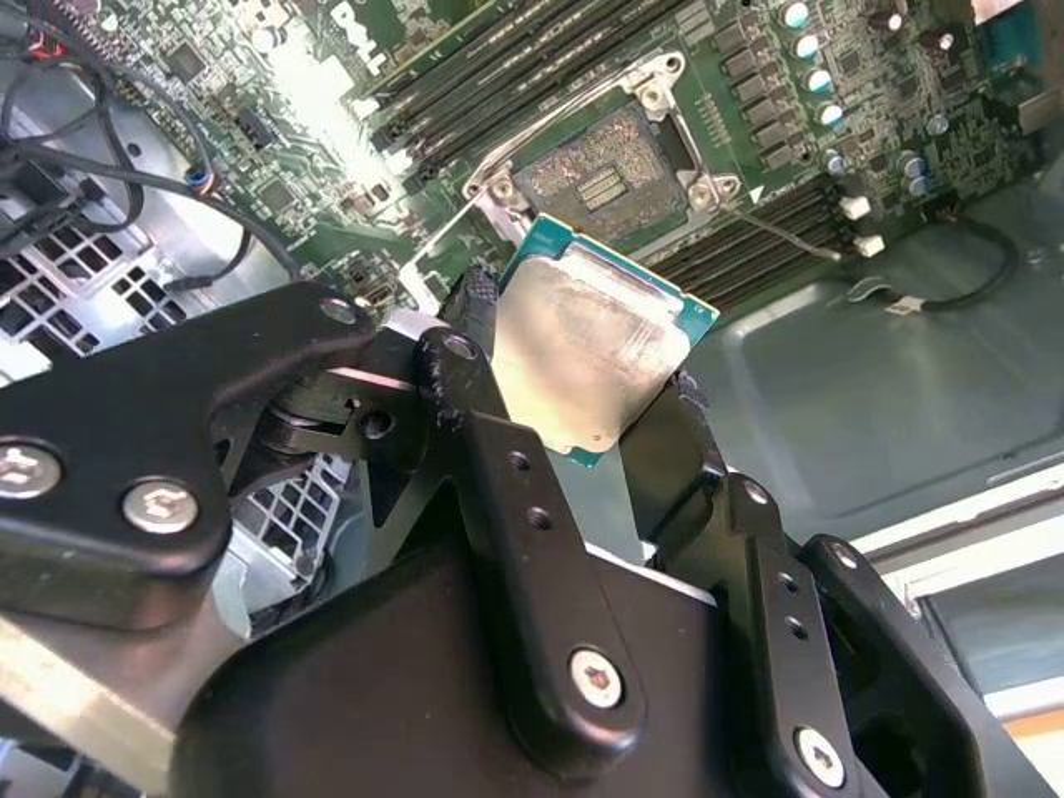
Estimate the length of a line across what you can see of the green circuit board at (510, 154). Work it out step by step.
Physical span ≈ 34.0 cm
Endpoints: (216, 154), (1033, 154)
Span in the image = 1033 - 216 = 817 px
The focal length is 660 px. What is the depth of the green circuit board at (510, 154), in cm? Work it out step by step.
Depth = focal length × physical span / span in the image = 660 × 34.0 / 817 = 27.5 cm
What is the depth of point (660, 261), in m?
0.300
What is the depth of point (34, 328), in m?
0.253
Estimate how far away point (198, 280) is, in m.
0.317
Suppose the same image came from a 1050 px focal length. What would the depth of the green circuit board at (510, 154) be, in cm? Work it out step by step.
Depth = focal length × physical span / span in the image = 1050 × 34.0 / 817 = 43.7 cm
